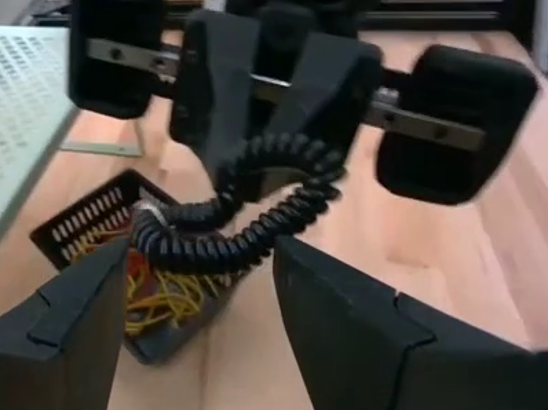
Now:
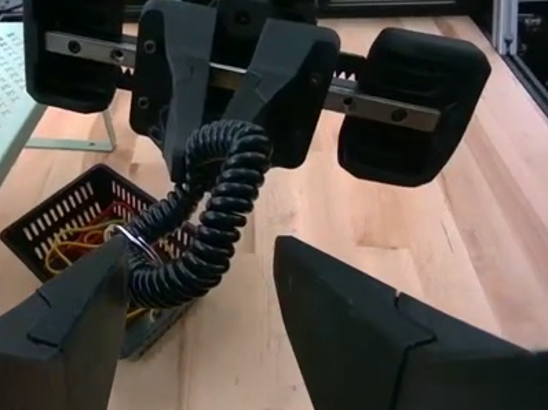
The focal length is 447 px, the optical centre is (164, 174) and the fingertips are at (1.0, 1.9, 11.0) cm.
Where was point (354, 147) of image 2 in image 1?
[393, 164]
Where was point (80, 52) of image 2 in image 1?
[121, 60]
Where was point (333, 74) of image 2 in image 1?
[375, 90]
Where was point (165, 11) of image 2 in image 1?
[209, 22]
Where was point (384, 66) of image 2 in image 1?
[428, 83]
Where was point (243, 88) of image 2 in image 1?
[285, 101]
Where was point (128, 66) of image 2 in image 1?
[168, 75]
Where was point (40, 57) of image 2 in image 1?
[82, 63]
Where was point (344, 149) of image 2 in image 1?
[383, 165]
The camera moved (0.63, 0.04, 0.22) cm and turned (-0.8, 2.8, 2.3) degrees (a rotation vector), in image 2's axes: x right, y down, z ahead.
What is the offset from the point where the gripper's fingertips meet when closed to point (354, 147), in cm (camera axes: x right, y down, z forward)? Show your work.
In image 1: (393, 164)
Lens distortion: small, but the parallax is too slight for a reliable depth
Depth by eye ≈ 19.6 cm
Right of the camera = (x − centre x) × depth ÷ focal length = (354 − 164) × 19.6 ÷ 447 = 8.3 cm
Down from the camera = (y − centre y) × depth ÷ focal length = (147 − 174) × 19.6 ÷ 447 = -1.2 cm
Offset = (right, down, depth) − fingertips = (8.3, -1.2, 19.6) − (1.0, 1.9, 11.0) = (7.3, -3.1, 8.6) cm
Between the fingers? no
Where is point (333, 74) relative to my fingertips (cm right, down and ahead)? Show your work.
In image 1: (375, 90)
Lens distortion: small
With the camera's turn undone = (375, 90) rotated by (0.8, -2.8, -2.3) degrees = (346, 78)
Disparity in x = 346 − 333 = 13 px
Pixels from centre = 346 − 164 = 182 px
Depth = (focal length × move right − pixels from centre × move ahead) ÷ disparity = (447 × 0.63 − 182 × 0.22) ÷ 13 = (281.61 − 40.04) ÷ 13 = 241.57 ÷ 13 = 18.6 cm
Right of the camera = (x − centre x) × depth ÷ focal length = (333 − 164) × 18.6 ÷ 447 = 7.0 cm
Down from the camera = (y − centre y) × depth ÷ focal length = (74 − 174) × 18.6 ÷ 447 = -4.2 cm
Offset = (right, down, depth) − fingertips = (7.0, -4.2, 18.6) − (1.0, 1.9, 11.0) = (6.0, -6.1, 7.6) cm
Between the fingers? no
